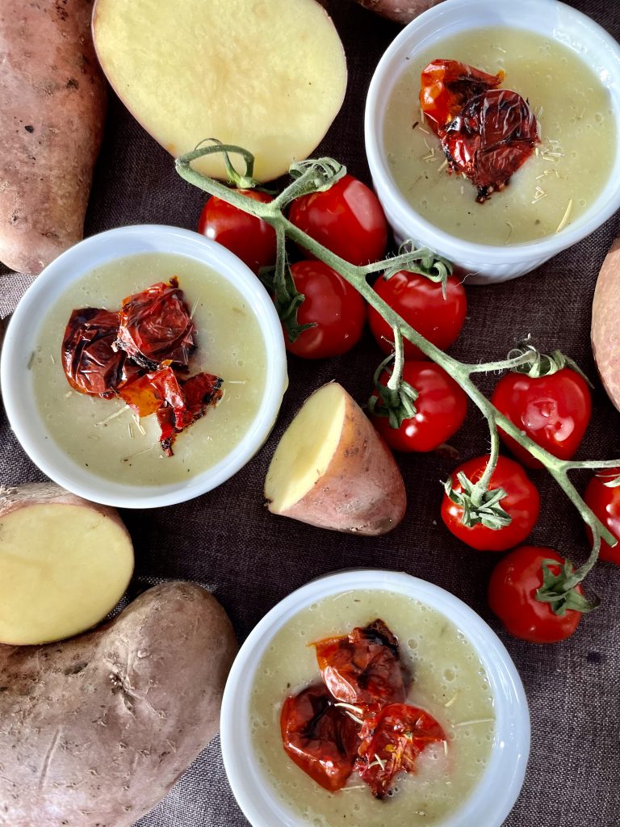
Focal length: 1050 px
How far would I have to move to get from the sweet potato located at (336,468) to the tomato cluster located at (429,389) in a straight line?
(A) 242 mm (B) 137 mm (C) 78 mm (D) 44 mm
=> D
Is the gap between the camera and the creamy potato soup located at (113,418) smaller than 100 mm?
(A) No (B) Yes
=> A
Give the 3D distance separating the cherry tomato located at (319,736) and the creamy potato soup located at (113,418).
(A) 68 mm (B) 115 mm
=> B
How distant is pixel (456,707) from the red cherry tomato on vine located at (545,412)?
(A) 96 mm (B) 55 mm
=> A
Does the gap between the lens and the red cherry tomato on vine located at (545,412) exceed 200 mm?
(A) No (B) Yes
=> B
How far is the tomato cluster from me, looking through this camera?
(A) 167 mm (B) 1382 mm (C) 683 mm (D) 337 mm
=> D
